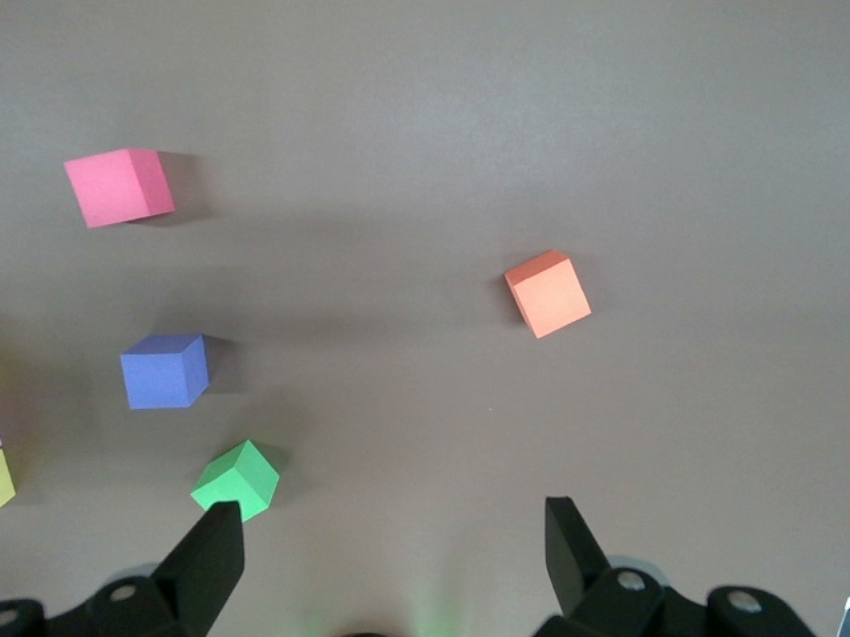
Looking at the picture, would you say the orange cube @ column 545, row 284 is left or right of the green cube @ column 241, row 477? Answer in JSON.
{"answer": "right"}
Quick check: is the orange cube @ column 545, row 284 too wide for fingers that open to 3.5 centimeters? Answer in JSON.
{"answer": true}
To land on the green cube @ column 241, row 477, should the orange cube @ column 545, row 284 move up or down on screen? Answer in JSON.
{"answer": "down"}
